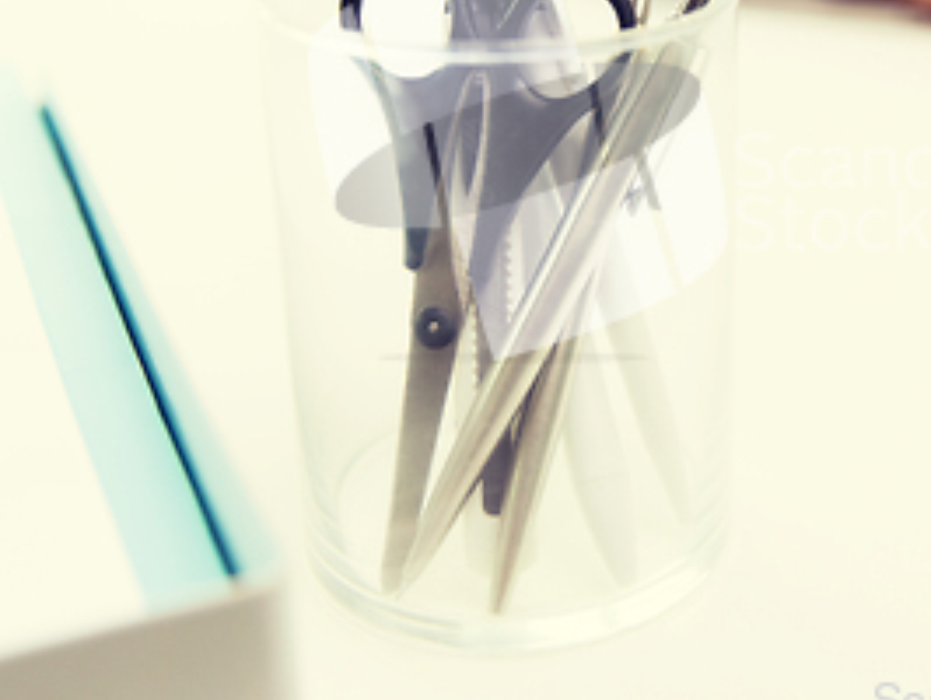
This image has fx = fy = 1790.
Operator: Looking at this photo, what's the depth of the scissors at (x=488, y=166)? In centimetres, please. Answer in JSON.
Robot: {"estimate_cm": 34.9}
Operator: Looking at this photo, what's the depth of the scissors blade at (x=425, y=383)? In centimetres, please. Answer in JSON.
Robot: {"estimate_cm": 36.2}
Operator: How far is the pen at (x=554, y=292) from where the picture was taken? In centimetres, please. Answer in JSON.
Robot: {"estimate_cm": 34.9}
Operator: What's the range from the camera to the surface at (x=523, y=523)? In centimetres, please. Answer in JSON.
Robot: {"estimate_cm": 36.4}
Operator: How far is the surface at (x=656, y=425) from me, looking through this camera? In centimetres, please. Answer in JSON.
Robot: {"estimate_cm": 38.9}
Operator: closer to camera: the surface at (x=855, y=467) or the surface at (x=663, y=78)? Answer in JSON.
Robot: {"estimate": "surface at (x=663, y=78)"}
